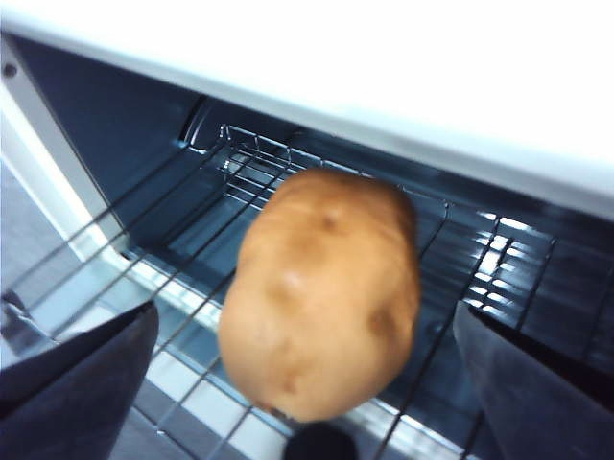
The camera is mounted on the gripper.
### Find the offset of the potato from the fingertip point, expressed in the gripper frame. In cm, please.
0.2 centimeters right, 1.3 centimeters up and 1.0 centimeters back to get there.

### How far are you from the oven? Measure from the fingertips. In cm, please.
8.0 centimeters away.

